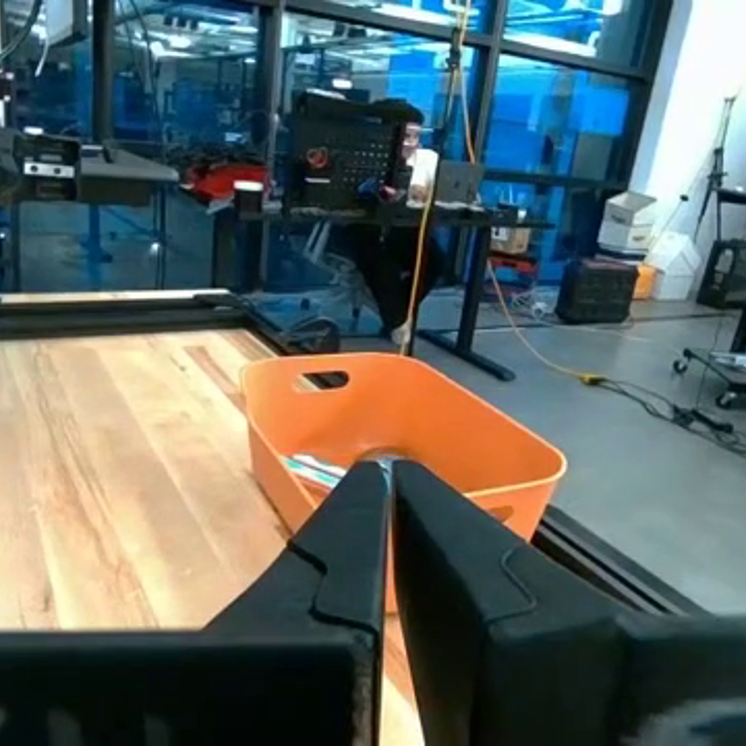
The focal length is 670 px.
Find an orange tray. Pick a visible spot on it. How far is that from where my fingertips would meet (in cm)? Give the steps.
Where the fingertips would meet: pixel (390, 489), depth: about 10.9 cm
Orange tray: pixel (398, 413), depth: about 52.2 cm
Forward = object depth - fingertip depth = 52.2 - 10.9 = 41.3 cm
Right of the fingertips: about 4.6 cm
Down from the fingertips: about 1.2 cm
Total distance = sqrt(forward^2 + right^2 + down^2) = sqrt(41.3^2 + 4.6^2 + 1.2^2) = 41.6 cm
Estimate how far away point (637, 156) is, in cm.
524.9
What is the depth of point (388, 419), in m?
0.526
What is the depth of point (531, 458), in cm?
40.4
